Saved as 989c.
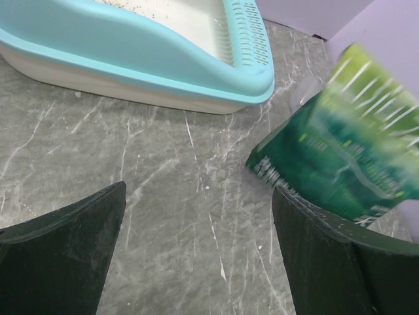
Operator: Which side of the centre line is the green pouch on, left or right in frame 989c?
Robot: right
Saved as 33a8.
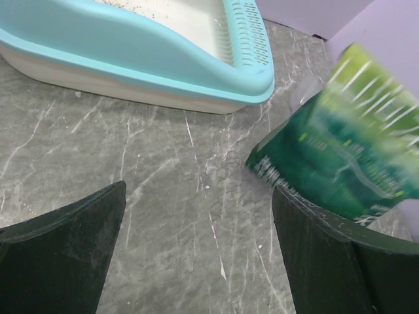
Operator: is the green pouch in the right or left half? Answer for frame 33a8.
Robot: right
